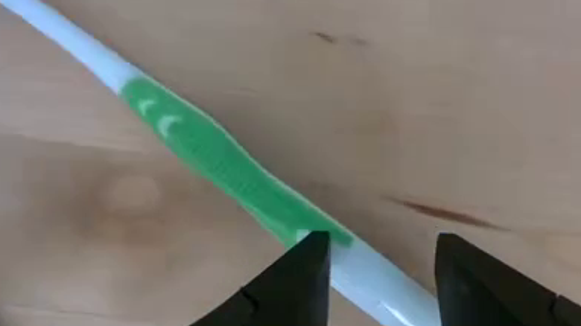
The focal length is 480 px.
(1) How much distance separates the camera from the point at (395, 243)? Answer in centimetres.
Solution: 11.9
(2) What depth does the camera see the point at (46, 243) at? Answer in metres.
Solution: 0.123
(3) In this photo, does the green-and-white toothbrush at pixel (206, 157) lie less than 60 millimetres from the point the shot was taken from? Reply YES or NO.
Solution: NO
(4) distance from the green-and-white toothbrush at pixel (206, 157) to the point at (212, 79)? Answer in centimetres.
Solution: 1.7
